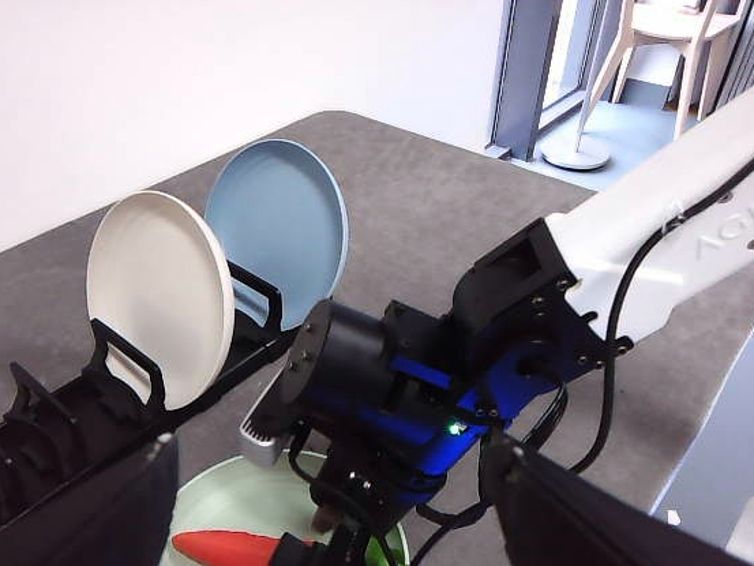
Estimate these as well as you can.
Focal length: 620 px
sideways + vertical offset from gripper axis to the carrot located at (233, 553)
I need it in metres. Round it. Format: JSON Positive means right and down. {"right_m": -0.07, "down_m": 0.25}
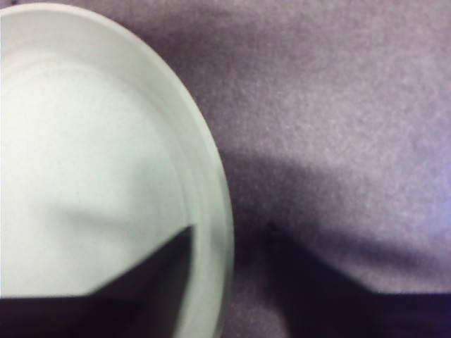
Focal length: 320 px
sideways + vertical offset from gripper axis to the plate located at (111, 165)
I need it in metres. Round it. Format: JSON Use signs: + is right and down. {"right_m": -0.06, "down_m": -0.02}
